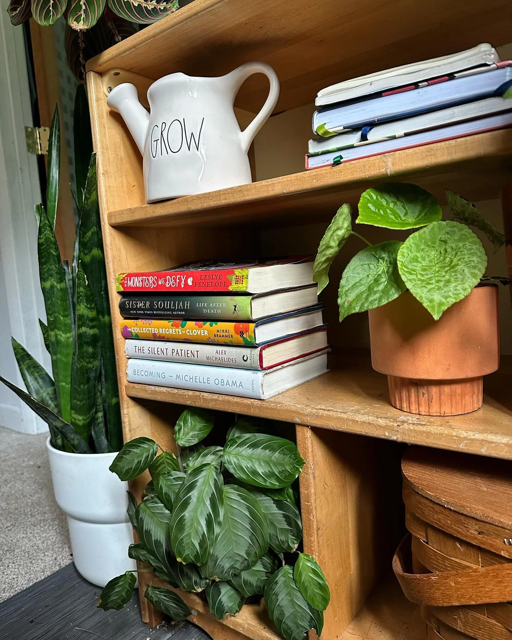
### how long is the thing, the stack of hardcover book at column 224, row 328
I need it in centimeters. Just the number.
27.1

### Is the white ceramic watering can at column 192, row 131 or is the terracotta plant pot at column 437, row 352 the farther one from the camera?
white ceramic watering can

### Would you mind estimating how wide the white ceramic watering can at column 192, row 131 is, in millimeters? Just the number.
195

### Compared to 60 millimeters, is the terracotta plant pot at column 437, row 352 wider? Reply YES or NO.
YES

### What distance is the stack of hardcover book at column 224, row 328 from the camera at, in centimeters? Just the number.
77.5

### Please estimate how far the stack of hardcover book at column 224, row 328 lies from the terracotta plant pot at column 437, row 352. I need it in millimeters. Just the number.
271

